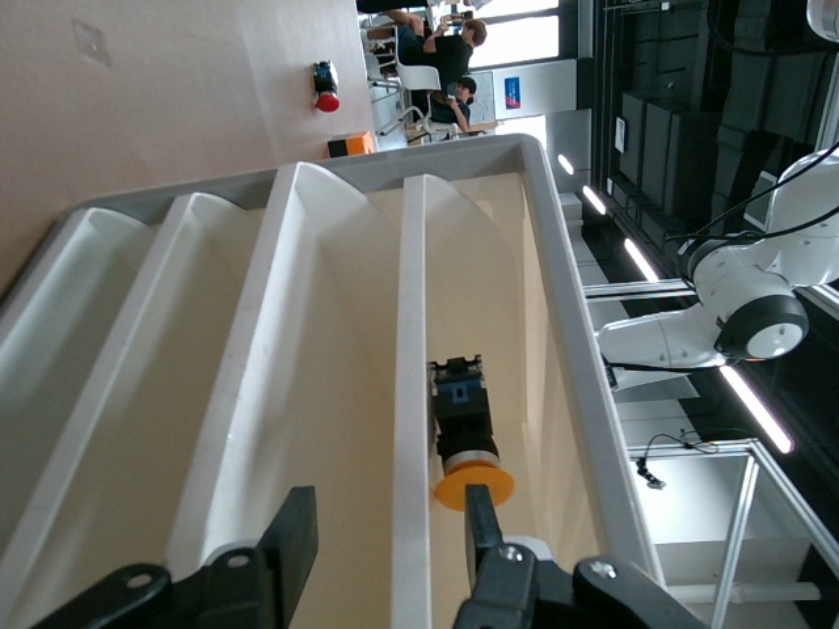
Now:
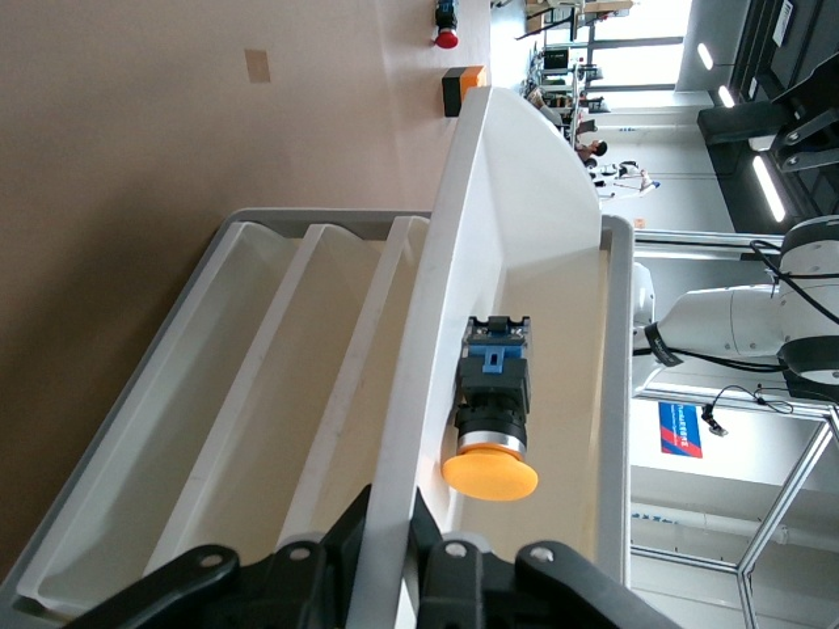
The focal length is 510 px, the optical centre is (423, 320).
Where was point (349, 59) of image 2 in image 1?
[218, 86]
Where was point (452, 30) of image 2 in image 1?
[333, 94]
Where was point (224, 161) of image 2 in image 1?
[45, 134]
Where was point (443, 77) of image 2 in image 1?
[329, 141]
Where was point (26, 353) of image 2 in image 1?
out of view
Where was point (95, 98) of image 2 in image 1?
out of view
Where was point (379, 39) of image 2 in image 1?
[253, 81]
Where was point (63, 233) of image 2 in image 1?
out of view
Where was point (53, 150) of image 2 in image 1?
out of view
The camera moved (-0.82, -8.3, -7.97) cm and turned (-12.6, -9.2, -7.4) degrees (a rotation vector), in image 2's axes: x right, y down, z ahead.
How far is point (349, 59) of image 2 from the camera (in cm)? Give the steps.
Match in image 1: (218, 86)
Lens distortion: small
Without the rotation = (218, 86) rotated by (12.6, 9.2, 7.4) degrees = (328, -74)
Parallax in y = -74 − 59 = -133 px
Pixels from centre = -74 − 320 = -394 px
Depth = (focal length × move down − pixels from centre × move ahead) / parallax = (510 × (-8.3) − (-394) × (-7.97)) / (-133) = (-4233 − 3140.18) / (-133) = -7373.18 / (-133) = 55.4 cm
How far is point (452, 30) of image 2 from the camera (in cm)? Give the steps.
Match in image 1: (333, 94)
Lens distortion: small
Without the rotation = (333, 94) rotated by (12.6, 9.2, 7.4) degrees = (451, -59)
Parallax in y = -59 − 30 = -89 px
Pixels from centre = -59 − 320 = -379 px
Depth = (focal length × move down − pixels from centre × move ahead) / parallax = (510 × (-8.3) − (-379) × (-7.97)) / (-89) = (-4233 − 3020.63) / (-89) = -7253.63 / (-89) = 81.5 cm
